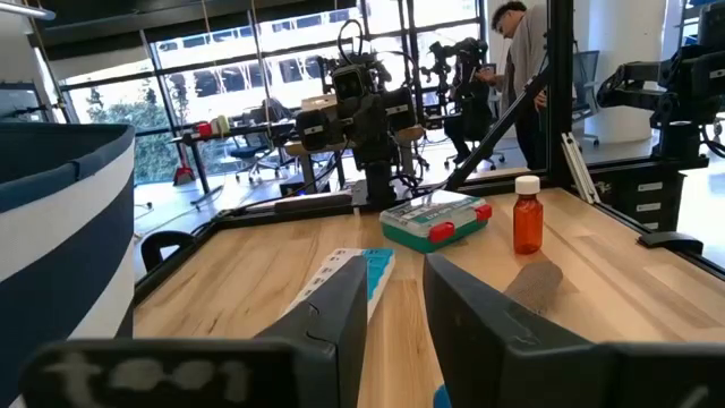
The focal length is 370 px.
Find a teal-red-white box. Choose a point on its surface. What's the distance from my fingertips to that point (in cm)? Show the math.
Where the fingertips would meet: pixel (399, 271), depth ≈ 11.0 cm
Teal-red-white box: pixel (444, 215), depth ≈ 56.9 cm
Ahead = object depth - fingertip depth = 56.9 - 11.0 = 45.9 cm
Right of the fingertips ≈ 11.3 cm
Down from the fingertips ≈ -0.6 cm
Distance = √(ahead² + right² + down²) = √(45.9² + 11.3² + (-0.6)²) = 47.3 cm
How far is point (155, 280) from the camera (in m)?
0.583
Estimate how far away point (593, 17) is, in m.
3.549
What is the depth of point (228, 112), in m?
4.465
